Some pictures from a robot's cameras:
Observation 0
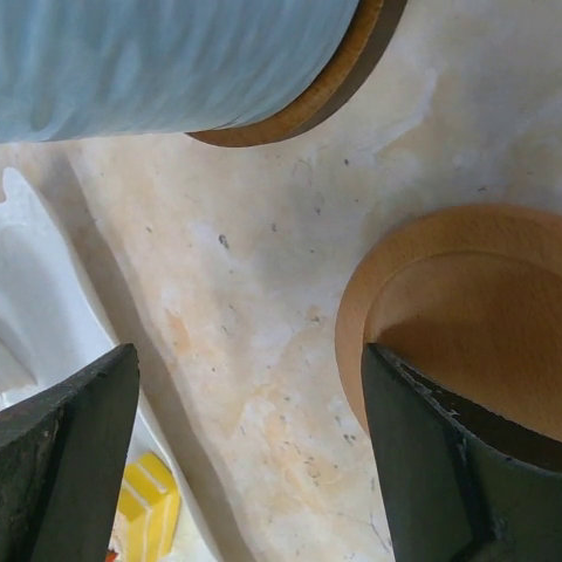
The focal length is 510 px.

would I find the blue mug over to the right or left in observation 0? left
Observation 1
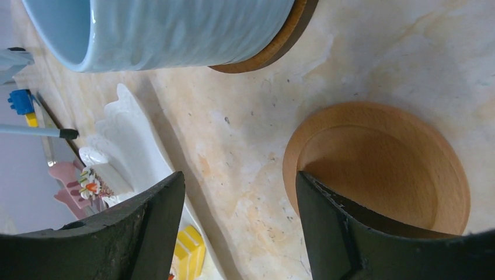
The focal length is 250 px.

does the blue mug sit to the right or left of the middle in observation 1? left
